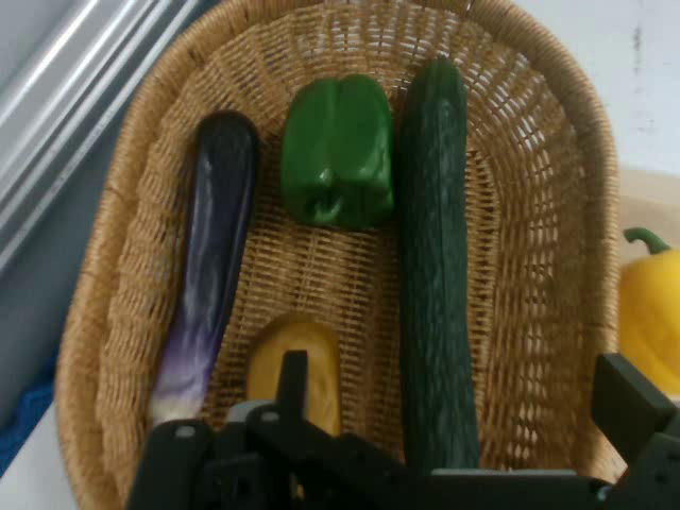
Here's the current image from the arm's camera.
distance camera to point (x=220, y=237): 36.3 centimetres
point (x=227, y=53) z distance from camera: 39.1 centimetres
point (x=142, y=24) camera distance: 47.7 centimetres
camera depth of point (x=386, y=209): 37.0 centimetres
lens-to-point (x=91, y=344) distance: 32.4 centimetres
point (x=336, y=28) camera depth: 41.3 centimetres
d(point (x=220, y=237), point (x=142, y=24)): 21.1 centimetres
camera-to-point (x=476, y=440) distance: 30.7 centimetres
